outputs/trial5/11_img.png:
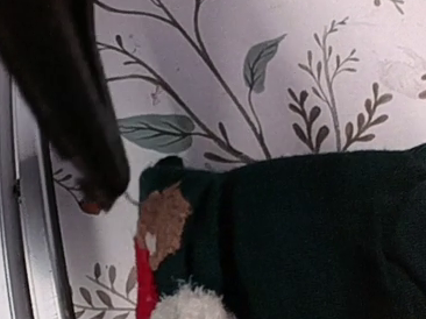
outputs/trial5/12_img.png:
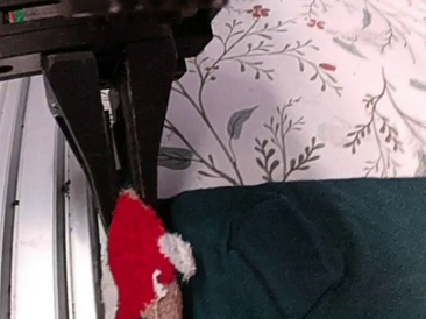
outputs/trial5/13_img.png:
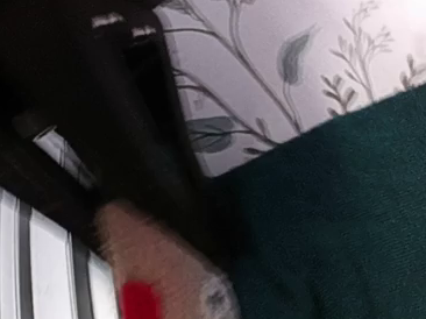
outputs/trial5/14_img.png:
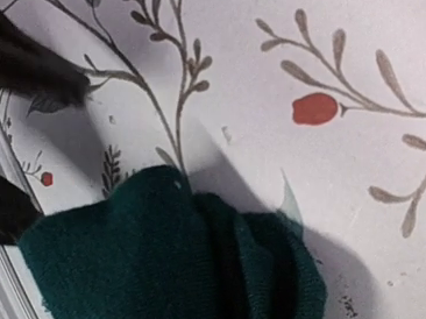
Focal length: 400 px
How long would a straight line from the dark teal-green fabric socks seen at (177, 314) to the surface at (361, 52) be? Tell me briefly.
That's roughly 0.063 m.
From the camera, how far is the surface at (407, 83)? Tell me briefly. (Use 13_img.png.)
0.118 m.
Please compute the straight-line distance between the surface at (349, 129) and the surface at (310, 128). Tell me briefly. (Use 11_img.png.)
I get 0.013 m.
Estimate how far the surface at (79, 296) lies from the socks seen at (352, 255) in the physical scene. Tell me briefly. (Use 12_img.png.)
I'd say 0.117 m.
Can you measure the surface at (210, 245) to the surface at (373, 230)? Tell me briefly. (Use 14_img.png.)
That's roughly 0.034 m.
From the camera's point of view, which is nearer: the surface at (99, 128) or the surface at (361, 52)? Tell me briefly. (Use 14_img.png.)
The surface at (361, 52).
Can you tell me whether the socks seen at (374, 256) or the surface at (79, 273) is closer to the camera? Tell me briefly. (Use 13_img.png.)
The nearer one is the socks seen at (374, 256).
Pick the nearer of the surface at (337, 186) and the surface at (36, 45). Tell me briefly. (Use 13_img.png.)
the surface at (36, 45)
